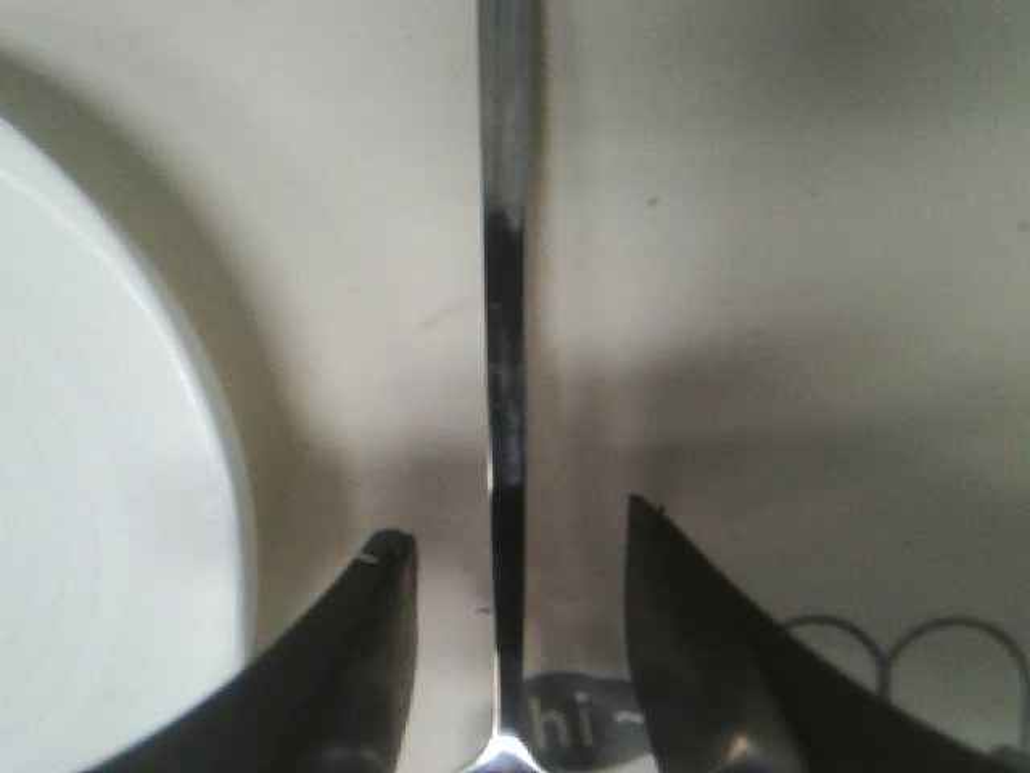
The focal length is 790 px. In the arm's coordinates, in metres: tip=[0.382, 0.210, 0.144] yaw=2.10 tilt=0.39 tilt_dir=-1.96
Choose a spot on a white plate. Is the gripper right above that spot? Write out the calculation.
White plate: at (123, 506)
Spot straight below the gripper: (561, 541)
Error right in the image ≈ -0.081 m
Error up in the image ≈ 0.006 m
Image right, in the arm's axes = (cos(yaw), sin(yaw)) = (cos(2.10), sin(2.10)) = (-0.505, 0.863)
Image up, in the arm's axes = (-sin(yaw), cos(yaw)) = (-0.863, -0.505)
Move = error right × image right + error up × image up = -0.081 × (-0.505, 0.863) + 0.006 × (-0.863, -0.505) = (0.036, -0.073) m
Target = tip + move = (0.382, 0.210) + (0.036, -0.073) = (0.418, 0.137) m
Distance to move = √(0.036² + (-0.073)²) = 0.081 m
Lined up (within 0.02 m)? 0.081 ≥ 0.02, so no
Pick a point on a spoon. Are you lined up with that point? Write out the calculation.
Spoon: at (512, 152)
Spot straight below the gripper: (561, 541)
Error right in the image ≈ -0.006 m
Error up in the image ≈ 0.067 m
Image right, in the arm's axes = (cos(yaw), sin(yaw)) = (cos(2.10), sin(2.10)) = (-0.505, 0.863)
Image up, in the arm's axes = (-sin(yaw), cos(yaw)) = (-0.863, -0.505)
Move = error right × image right + error up × image up = -0.006 × (-0.505, 0.863) + 0.067 × (-0.863, -0.505) = (-0.055, -0.039) m
Target = tip + move = (0.382, 0.210) + (-0.055, -0.039) = (0.327, 0.171) m
Distance to move = √((-0.055)² + (-0.039)²) = 0.067 m
Lined up (within 0.02 m)? 0.067 ≥ 0.02, so no
